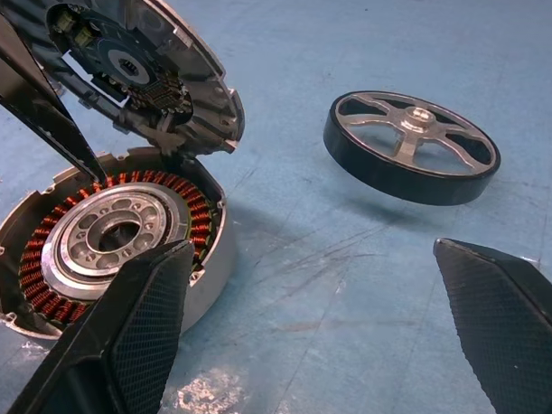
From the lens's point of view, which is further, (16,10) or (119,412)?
(16,10)

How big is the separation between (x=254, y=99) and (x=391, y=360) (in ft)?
0.62

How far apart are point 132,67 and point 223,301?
10.1 cm

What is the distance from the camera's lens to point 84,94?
0.15 metres

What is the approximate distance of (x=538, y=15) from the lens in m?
0.31

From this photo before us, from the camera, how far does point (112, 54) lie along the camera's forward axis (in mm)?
125

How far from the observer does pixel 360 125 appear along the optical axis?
175 mm

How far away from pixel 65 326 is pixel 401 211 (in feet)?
0.51

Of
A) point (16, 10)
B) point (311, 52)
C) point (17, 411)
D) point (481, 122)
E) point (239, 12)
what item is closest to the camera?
point (17, 411)

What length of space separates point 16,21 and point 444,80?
249 millimetres

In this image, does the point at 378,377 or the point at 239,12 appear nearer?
the point at 378,377

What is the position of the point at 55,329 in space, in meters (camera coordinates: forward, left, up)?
(0.124, 0.078, -0.043)

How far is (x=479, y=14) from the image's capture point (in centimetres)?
32.0

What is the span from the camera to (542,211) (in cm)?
17.7

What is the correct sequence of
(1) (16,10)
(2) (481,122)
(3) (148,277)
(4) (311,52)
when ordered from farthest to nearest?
(4) (311,52) → (2) (481,122) → (1) (16,10) → (3) (148,277)

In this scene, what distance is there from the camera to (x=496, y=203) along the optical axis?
0.595 feet

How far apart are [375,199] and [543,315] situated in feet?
0.42

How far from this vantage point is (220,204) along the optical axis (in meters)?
0.15

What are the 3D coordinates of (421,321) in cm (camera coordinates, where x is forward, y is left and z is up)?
(14.5, -5.9, -4.7)

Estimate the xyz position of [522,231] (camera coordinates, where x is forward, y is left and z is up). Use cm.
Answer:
(17.0, -11.9, -1.2)

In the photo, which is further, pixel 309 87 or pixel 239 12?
pixel 239 12

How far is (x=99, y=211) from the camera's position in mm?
155

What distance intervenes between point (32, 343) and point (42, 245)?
45 millimetres
